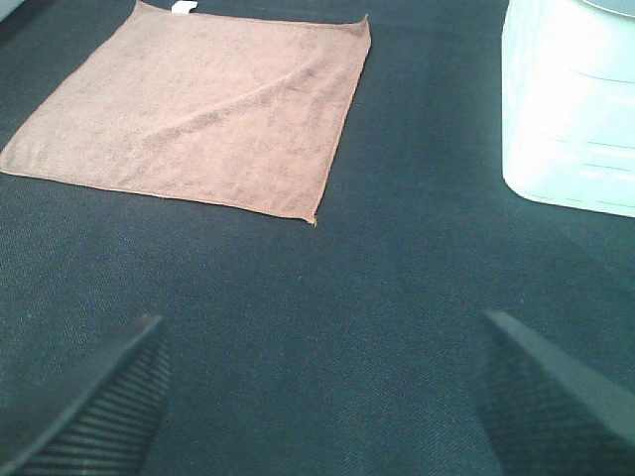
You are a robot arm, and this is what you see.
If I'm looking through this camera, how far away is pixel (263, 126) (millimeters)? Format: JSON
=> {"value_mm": 538}
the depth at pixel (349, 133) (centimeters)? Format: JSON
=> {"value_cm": 53.2}
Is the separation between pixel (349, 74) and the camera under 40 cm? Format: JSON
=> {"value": false}
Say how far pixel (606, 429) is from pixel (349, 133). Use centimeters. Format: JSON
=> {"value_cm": 47.8}
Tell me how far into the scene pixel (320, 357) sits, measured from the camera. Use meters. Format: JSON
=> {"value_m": 0.377}
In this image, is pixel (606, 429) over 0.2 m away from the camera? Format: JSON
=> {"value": false}
